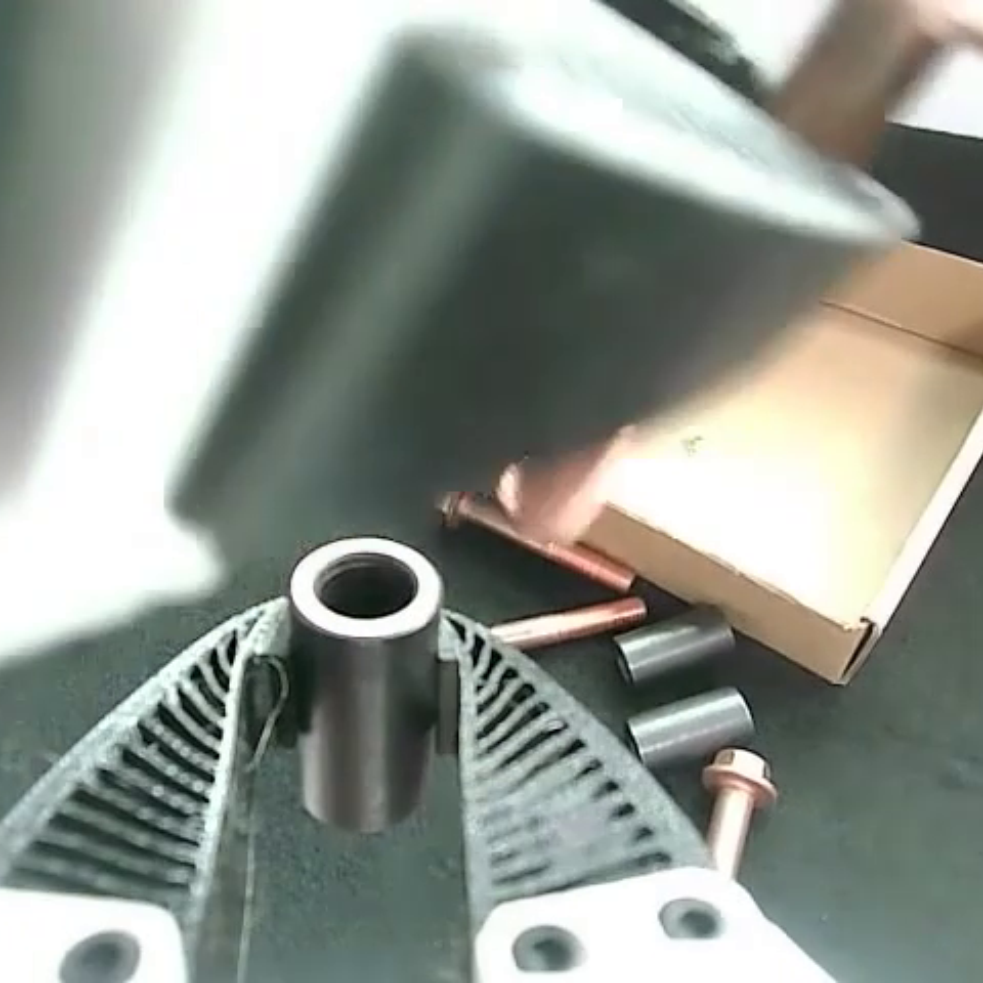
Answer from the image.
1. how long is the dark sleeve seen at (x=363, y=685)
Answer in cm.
About 4.3 centimeters
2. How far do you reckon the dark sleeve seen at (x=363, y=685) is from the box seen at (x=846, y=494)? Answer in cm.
About 27.9 centimeters
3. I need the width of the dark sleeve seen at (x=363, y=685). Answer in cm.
About 2.0 centimeters
